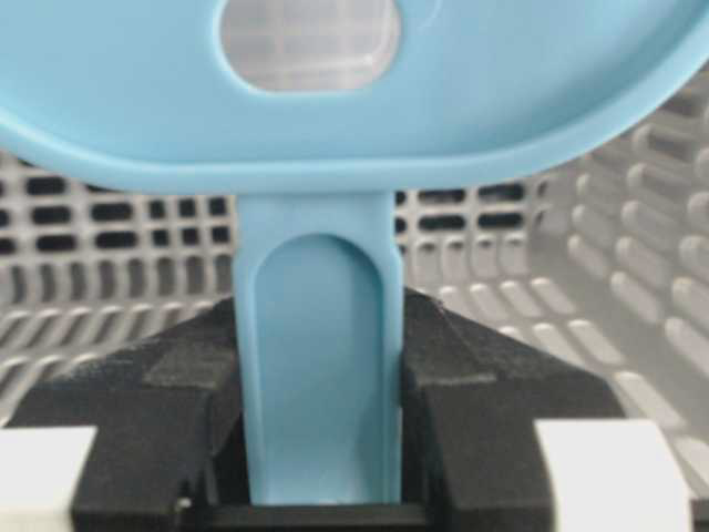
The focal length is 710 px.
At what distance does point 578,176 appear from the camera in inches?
13.06

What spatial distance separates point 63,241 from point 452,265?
0.18m

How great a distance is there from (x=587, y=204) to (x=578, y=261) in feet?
0.09

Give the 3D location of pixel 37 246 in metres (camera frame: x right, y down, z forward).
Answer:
(-0.138, -0.007, 0.318)

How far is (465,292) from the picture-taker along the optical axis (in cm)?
34.0

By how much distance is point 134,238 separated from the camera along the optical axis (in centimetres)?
32.6

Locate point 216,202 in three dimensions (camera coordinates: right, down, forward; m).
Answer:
(-0.057, -0.027, 0.322)

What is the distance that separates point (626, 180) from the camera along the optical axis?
29.9 centimetres

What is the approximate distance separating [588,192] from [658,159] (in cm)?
4.7

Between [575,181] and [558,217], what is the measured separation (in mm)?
20

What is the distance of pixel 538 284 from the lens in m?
0.34

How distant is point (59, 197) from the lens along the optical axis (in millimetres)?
306

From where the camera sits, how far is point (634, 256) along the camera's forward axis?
28.9 cm

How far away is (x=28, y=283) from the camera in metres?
0.32

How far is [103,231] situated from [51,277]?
36 millimetres

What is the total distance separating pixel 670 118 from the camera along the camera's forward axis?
274mm

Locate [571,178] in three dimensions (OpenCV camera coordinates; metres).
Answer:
(0.110, -0.040, 0.338)

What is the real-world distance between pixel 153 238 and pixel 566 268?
7.63 inches
